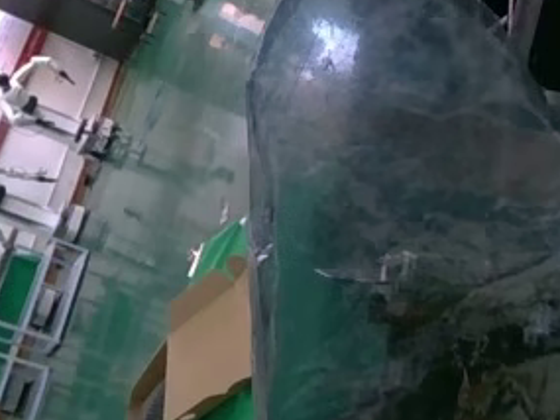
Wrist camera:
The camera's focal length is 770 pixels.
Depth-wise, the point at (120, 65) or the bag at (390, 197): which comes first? the bag at (390, 197)
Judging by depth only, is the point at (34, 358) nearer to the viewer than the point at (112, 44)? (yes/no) yes
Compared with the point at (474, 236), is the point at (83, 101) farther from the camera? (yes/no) yes
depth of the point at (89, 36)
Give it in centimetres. roughly 787 centimeters
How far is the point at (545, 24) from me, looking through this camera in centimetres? roughly 20 centimeters
